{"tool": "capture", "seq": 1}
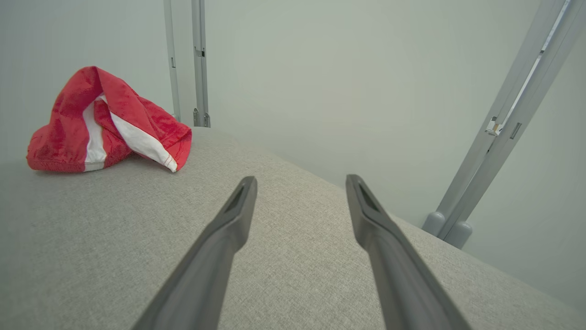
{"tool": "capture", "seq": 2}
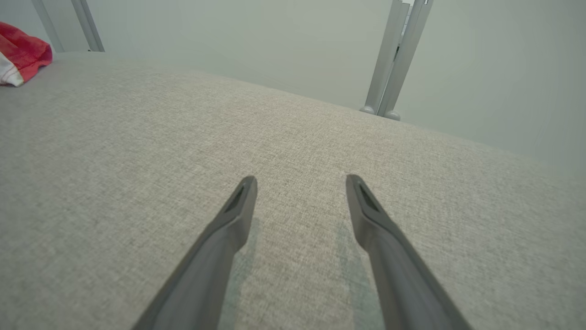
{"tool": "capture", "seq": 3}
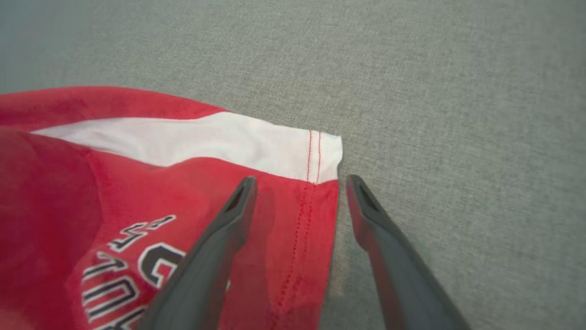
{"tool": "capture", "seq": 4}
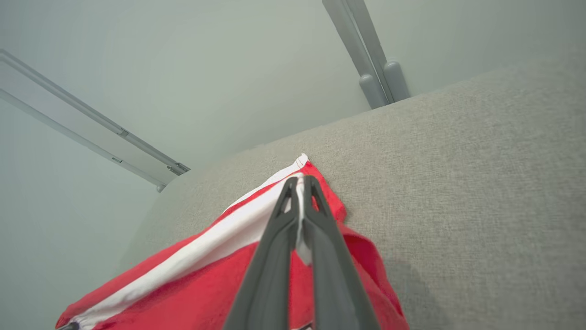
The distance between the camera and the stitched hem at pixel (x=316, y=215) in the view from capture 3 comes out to 4.7 inches.
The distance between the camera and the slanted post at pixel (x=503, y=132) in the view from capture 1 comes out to 17.4 inches.
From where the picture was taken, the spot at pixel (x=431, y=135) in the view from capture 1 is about 20.6 inches away.
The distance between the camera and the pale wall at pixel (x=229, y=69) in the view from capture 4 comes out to 24.5 inches.
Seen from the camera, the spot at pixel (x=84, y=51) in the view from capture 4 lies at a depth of 25.6 inches.
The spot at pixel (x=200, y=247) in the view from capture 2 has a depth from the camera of 2.8 inches.
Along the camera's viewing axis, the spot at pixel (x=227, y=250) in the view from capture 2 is 3.0 inches out.
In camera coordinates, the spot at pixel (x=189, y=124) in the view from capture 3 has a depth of 6.1 inches.
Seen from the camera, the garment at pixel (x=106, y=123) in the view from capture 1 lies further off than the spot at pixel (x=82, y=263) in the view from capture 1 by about 4.7 inches.
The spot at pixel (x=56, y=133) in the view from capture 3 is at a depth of 6.7 inches.
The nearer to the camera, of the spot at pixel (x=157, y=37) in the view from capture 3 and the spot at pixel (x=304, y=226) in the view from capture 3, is the spot at pixel (x=304, y=226) in the view from capture 3.
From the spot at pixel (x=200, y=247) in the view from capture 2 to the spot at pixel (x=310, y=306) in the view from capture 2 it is 2.1 inches.
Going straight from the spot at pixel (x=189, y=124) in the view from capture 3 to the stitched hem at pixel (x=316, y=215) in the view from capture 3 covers 4.2 inches.
